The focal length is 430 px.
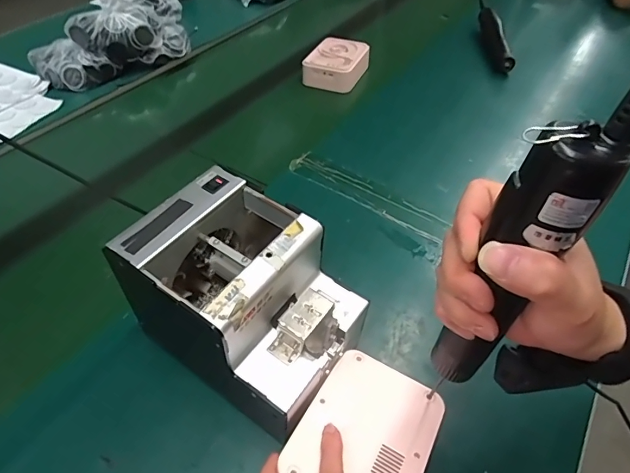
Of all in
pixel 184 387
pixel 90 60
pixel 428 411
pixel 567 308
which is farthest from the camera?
pixel 90 60

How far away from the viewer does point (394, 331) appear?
452 millimetres

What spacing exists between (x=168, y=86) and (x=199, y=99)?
9.1cm

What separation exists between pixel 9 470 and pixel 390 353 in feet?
1.154

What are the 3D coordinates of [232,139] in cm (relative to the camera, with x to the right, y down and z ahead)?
(-23.2, -27.3, 120.8)

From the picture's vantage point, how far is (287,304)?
0.379m

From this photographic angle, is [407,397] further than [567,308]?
Yes

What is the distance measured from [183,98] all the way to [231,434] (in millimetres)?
733

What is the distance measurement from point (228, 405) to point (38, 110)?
0.623 m

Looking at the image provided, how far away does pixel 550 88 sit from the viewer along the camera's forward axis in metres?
0.803

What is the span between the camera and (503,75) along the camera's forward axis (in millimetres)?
813

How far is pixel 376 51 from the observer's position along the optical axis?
159.7cm

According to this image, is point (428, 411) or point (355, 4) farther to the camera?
point (355, 4)

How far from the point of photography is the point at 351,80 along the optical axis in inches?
30.44

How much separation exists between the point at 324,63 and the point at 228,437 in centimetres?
64.1

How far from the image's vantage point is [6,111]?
0.716 m

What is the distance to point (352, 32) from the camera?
147.6 centimetres

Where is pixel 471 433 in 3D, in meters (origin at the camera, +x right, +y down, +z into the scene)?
(0.142, 0.179, 0.390)

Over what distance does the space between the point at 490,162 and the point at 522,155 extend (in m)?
0.051

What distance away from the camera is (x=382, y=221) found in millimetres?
557

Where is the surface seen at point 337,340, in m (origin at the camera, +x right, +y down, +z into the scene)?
(0.019, 0.090, 0.370)

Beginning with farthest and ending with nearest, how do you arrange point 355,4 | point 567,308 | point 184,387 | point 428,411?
point 355,4
point 184,387
point 428,411
point 567,308

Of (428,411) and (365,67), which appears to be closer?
(428,411)
